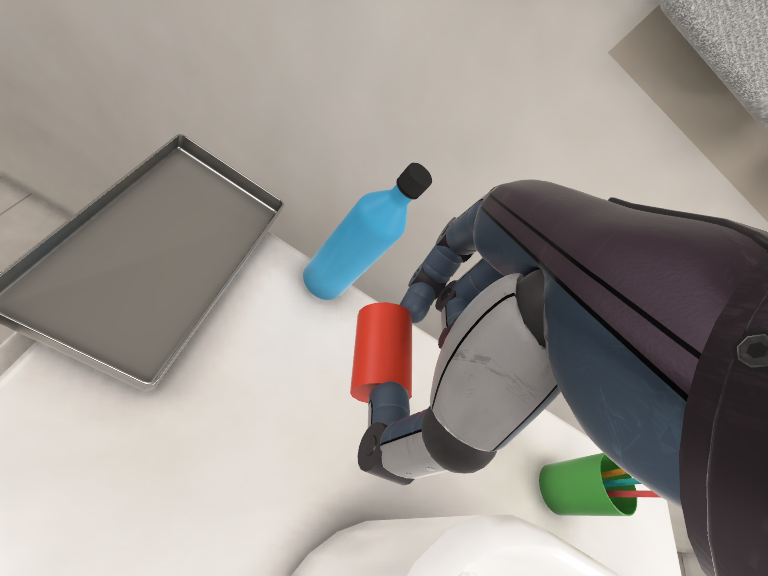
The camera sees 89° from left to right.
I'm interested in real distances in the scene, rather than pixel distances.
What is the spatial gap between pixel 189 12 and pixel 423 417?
32.87 inches

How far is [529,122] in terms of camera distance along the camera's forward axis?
0.66m

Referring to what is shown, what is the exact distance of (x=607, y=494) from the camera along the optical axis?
51.4 centimetres

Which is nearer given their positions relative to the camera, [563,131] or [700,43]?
[700,43]

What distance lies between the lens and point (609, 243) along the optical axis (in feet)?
0.21

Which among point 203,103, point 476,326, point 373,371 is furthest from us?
point 203,103

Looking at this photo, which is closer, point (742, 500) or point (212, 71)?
point (742, 500)

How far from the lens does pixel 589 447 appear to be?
2.219 ft

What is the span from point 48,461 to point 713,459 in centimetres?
41.3

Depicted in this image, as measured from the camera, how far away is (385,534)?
318 mm

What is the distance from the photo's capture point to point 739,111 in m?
0.57

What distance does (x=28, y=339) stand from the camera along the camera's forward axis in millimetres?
355

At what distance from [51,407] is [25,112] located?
994mm

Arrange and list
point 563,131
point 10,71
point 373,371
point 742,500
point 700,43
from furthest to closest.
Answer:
point 10,71
point 563,131
point 700,43
point 373,371
point 742,500

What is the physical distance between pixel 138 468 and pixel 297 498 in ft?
0.48

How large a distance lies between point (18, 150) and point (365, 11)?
1042 millimetres

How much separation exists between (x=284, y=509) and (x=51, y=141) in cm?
111.9

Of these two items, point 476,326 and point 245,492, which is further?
point 245,492

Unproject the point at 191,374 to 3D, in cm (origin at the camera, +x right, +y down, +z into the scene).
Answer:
(-19.0, 8.6, 38.8)

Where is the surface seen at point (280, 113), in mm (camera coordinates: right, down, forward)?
(-202, -340, 764)

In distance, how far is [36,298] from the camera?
0.34 meters

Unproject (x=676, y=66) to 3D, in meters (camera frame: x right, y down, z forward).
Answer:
(0.412, -0.312, 0.552)

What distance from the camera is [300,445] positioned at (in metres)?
0.41
